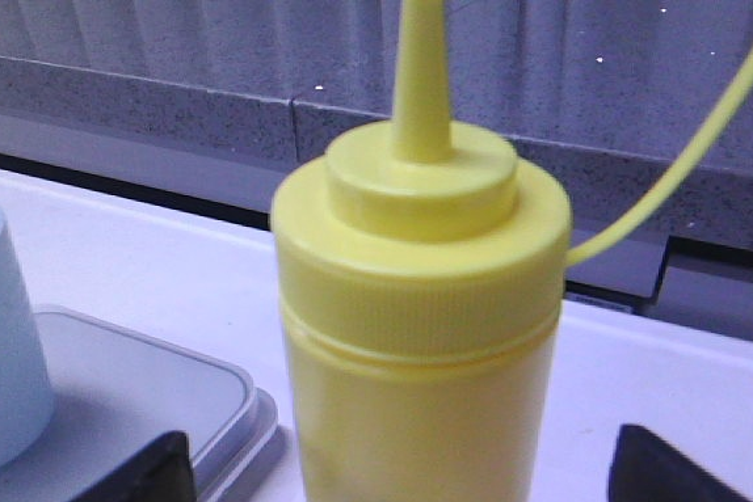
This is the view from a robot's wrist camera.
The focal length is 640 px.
What horizontal-and-vertical displacement aligns the gripper with the bottle at (x=423, y=239)? -> Right by 0.1 cm, up by 4.0 cm.
How far must the arm move sideways so the gripper is aligned with the cup at (x=20, y=396)? -> Left by 13.9 cm.
What forward distance along the tool axis separates the fingertips from the bottle at (x=423, y=239)? -> About 1.4 cm.
Find the distance between the cup at (x=20, y=396) and the camera. -> About 23.1 cm.
